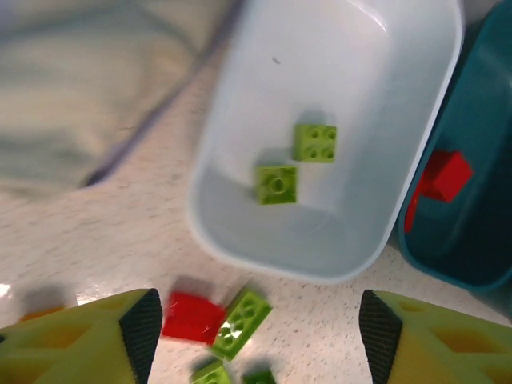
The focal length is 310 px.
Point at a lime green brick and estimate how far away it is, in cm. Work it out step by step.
Position in the image: (276, 182)
Edges: (257, 185), (296, 185)
Size in pixels = 296 - 257 = 39 px
Real size ≈ 3.3 cm
Depth = focal length × real size / size in pixels = 310 × 3.3 / 39 = 26.2 cm
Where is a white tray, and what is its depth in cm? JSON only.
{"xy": [363, 67], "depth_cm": 28.2}
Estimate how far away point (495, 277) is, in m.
0.30
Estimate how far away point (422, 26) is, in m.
0.25
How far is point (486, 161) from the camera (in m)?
0.35
